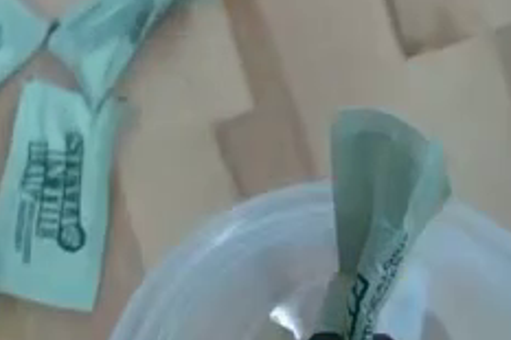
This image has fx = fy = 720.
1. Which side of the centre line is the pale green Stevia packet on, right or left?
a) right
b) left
b
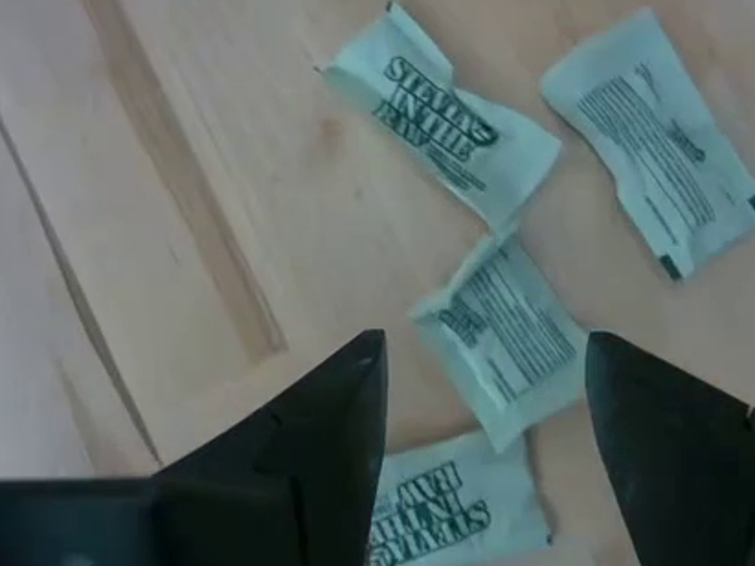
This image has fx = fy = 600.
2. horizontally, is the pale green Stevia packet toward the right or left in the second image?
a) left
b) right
b
